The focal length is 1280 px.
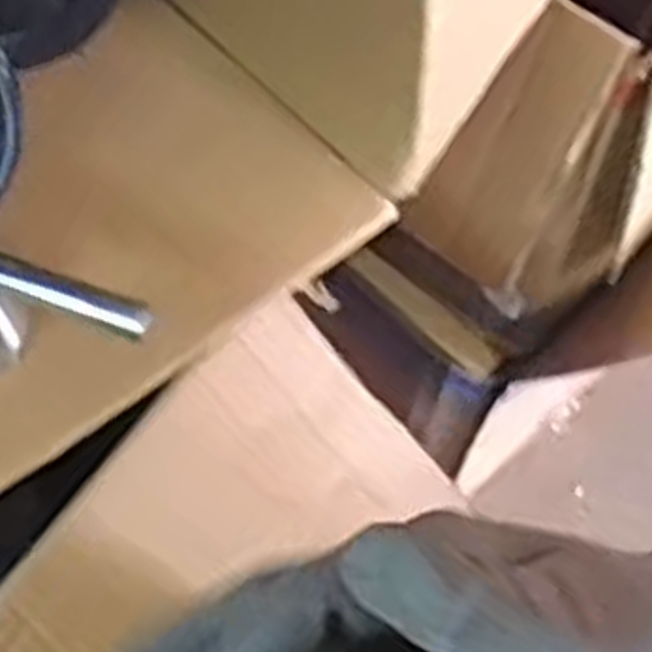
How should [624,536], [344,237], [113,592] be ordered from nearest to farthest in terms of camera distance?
[113,592] < [344,237] < [624,536]

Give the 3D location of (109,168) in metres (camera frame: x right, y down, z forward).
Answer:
(-0.117, -0.086, 0.688)

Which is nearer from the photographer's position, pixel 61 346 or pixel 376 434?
pixel 61 346

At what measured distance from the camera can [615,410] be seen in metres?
1.482

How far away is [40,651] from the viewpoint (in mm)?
576

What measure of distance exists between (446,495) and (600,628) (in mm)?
419

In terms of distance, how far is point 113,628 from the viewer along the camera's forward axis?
1.961 feet

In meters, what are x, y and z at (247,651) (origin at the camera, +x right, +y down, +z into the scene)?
(-0.019, 0.078, 0.309)

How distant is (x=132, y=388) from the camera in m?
0.618

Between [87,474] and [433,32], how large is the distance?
0.262m

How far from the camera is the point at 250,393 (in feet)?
2.144

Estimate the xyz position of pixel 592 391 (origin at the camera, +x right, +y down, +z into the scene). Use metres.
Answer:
(0.300, 0.074, 1.473)

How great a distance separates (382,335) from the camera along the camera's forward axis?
1.109 metres

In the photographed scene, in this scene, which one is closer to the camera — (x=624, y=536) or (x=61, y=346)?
(x=61, y=346)

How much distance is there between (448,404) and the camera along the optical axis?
111.4 centimetres

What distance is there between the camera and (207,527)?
634mm

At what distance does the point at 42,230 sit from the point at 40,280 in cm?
8.3

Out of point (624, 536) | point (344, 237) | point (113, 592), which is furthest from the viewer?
point (624, 536)

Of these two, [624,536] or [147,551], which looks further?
[624,536]

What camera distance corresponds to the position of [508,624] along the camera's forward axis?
0.290 m

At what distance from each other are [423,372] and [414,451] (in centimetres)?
39.9

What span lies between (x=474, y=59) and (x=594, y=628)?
353 mm

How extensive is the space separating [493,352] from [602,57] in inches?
12.80
